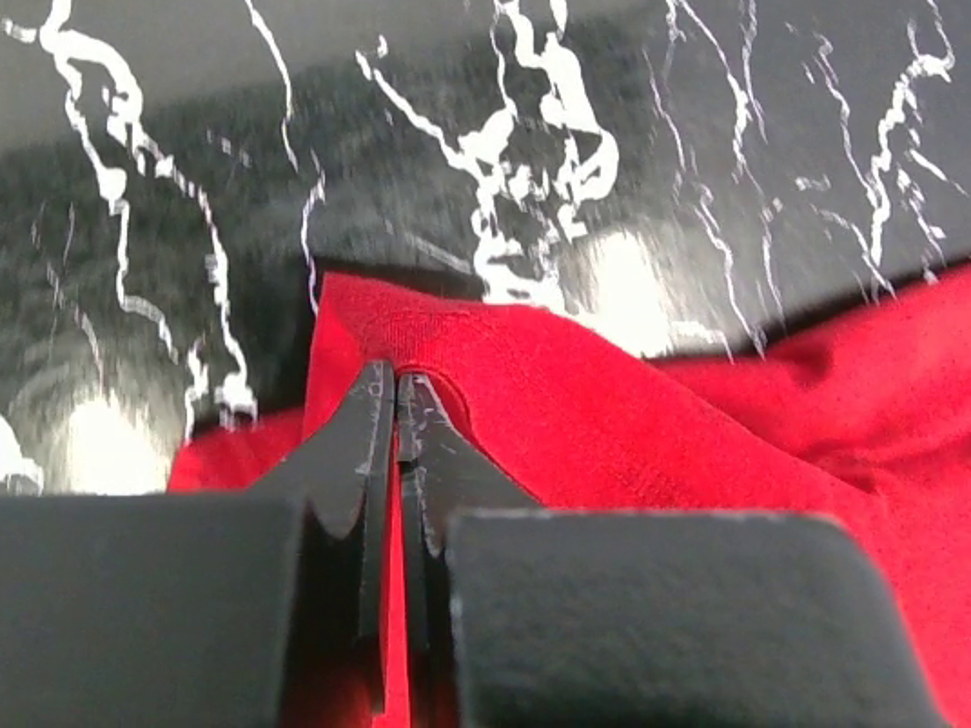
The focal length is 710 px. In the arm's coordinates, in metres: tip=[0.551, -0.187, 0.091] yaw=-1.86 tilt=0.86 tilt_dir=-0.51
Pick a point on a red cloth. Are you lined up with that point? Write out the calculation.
Red cloth: at (859, 420)
Where the gripper would land if lowered straight down: (342, 353)
Offset right in the picture: about 0.180 m
Offset up in the picture: about -0.025 m
Picture right, in the arm's axes = (cos(yaw), sin(yaw)) = (cos(-1.86), sin(-1.86)) = (-0.285, -0.958)
Picture up, in the arm's axes = (-sin(yaw), cos(yaw)) = (0.958, -0.285)
Move = offset right * picture right + offset up * picture up = 0.180 * (-0.285, -0.958) + (-0.025) * (0.958, -0.285) = (-0.075, -0.165) m
New position = tip + move = (0.551, -0.187) + (-0.075, -0.165) = (0.476, -0.352) m
Length of the move = sqrt((-0.075)^2 + (-0.165)^2) = 0.181 m
Lined up (within 0.02 m)? 0.181 >= 0.02, so no
